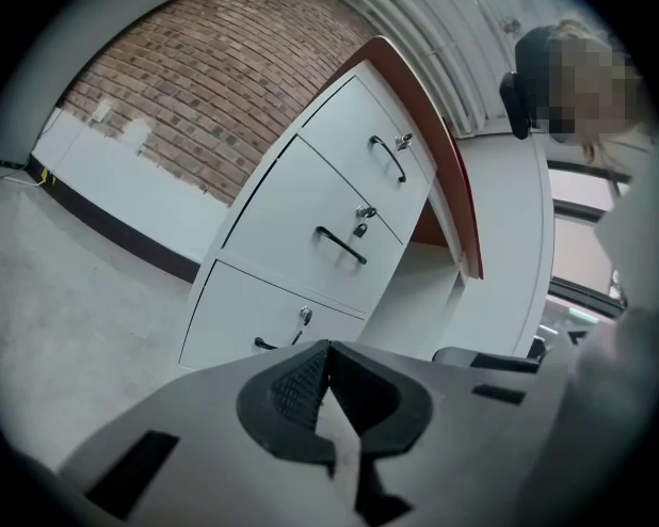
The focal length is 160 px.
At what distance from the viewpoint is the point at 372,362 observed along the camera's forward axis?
0.07 metres

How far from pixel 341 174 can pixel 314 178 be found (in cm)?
4.8

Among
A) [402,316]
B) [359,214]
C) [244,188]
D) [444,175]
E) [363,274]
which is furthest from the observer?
[402,316]

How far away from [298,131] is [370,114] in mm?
152

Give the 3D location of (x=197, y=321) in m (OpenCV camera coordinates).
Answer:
(-0.169, 0.076, 0.165)

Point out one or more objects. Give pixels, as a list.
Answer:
- brick wall (222, 84)

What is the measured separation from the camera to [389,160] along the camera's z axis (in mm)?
263

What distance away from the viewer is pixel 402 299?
792mm

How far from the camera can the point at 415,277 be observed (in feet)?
2.58

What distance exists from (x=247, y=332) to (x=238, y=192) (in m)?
0.63

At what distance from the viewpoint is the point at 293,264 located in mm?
219

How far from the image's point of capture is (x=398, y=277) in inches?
34.09

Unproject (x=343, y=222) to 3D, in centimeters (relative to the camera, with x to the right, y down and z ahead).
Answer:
(2.2, -6.4, 24.4)

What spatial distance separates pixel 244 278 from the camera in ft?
0.62

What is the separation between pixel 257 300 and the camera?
20.2 cm

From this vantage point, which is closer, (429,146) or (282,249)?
(282,249)

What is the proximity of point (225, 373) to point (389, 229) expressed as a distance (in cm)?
32.2

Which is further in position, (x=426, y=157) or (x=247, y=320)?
(x=426, y=157)
